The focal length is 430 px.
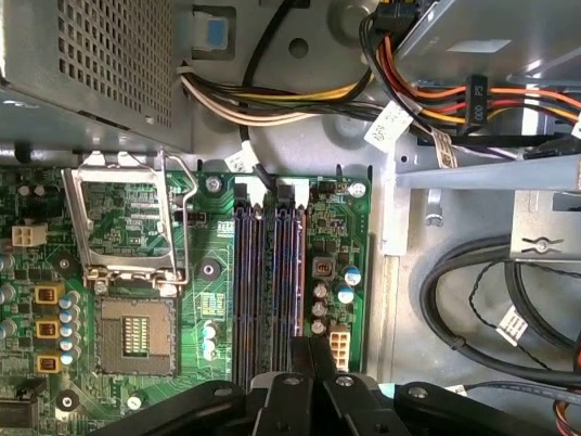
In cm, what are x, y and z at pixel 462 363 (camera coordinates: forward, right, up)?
(23.6, 9.6, -8.1)

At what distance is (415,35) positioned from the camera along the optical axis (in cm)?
15.4

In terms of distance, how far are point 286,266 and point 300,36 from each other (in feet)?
0.38

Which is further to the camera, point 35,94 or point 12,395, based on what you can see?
point 12,395

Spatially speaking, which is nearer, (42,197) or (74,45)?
(74,45)

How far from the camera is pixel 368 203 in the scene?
218mm

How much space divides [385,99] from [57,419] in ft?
0.80

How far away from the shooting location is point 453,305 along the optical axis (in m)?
0.24

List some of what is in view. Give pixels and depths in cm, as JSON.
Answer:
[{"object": "socket", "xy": [131, 332], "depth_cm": 21.9}, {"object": "perforated grey power supply box", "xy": [94, 46], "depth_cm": 10.8}]

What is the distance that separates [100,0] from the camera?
110 millimetres

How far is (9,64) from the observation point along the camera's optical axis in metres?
0.07

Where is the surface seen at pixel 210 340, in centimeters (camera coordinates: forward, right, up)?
(21.7, -4.1, -6.3)

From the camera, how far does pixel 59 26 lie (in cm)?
8.9

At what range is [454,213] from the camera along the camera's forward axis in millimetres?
232

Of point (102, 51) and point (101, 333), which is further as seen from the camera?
point (101, 333)

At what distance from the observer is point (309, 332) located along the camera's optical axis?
214mm

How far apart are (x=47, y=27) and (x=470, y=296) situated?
20.7 cm

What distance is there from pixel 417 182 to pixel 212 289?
0.11 meters
